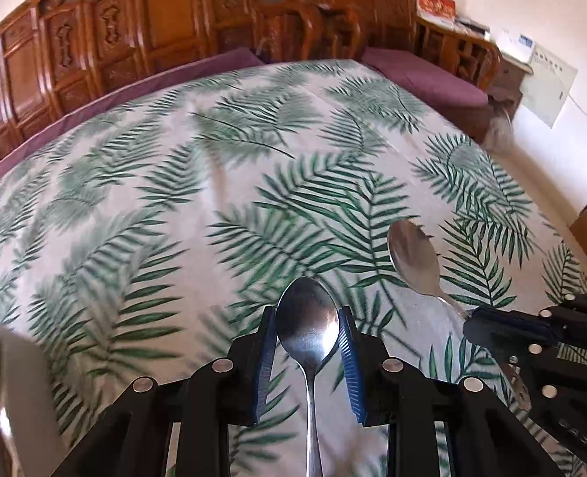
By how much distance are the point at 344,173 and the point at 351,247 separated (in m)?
0.085

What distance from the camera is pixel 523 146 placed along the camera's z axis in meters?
1.097

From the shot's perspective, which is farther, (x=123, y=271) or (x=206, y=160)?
(x=206, y=160)

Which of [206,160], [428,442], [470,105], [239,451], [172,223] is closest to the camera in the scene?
[428,442]

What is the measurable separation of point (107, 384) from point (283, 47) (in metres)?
0.844

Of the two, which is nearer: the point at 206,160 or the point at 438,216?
the point at 438,216

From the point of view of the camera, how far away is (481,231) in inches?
8.30

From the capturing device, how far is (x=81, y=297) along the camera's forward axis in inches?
6.60

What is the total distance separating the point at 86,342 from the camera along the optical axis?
0.147 meters

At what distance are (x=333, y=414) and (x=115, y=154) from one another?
0.366 metres

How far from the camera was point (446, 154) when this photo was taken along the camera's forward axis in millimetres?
281

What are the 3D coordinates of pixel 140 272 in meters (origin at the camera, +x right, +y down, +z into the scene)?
(-0.118, 0.025, 0.182)

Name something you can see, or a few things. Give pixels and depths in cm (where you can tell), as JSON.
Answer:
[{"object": "leaf-print tablecloth", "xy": [178, 178], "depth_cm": 24.7}, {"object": "white container", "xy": [3, 396]}, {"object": "steel spoon", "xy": [309, 335], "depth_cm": 12.5}]

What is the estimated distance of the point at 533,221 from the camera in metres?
0.222

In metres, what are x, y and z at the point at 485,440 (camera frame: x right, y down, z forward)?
(0.046, 0.049, 0.038)

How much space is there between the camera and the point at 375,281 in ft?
0.595

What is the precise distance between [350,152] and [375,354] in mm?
228

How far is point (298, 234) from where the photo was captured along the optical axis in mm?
205
